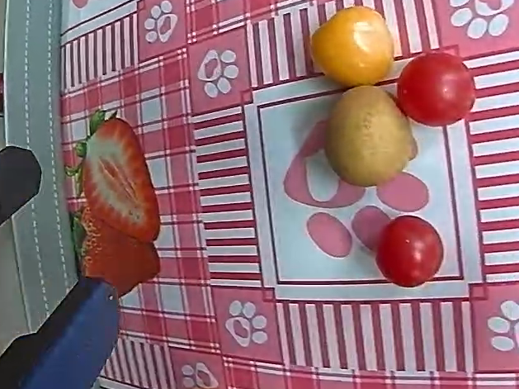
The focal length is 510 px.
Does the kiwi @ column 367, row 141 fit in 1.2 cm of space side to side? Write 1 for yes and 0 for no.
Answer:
0
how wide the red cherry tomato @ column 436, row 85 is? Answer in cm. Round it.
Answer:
2 cm
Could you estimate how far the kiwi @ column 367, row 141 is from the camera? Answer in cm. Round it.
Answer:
13 cm
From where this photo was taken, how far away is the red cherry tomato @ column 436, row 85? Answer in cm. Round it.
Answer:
13 cm
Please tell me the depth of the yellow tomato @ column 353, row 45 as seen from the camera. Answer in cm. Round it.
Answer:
14 cm
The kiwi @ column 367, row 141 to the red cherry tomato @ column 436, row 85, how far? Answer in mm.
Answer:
23 mm
